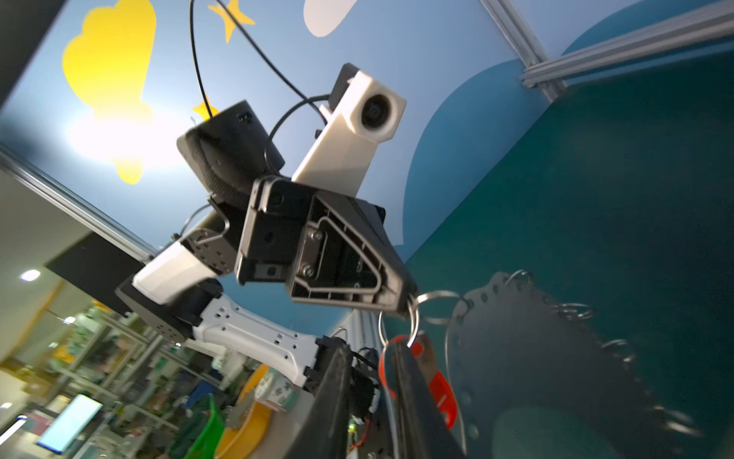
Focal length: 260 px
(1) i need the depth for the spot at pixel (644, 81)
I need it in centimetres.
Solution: 46.3
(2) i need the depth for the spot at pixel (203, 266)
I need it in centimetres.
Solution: 28.2
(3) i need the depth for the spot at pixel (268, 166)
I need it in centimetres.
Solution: 20.8
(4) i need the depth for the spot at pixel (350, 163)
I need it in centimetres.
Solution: 17.3
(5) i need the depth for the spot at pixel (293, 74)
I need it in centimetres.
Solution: 62.4
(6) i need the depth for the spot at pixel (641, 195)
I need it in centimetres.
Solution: 34.8
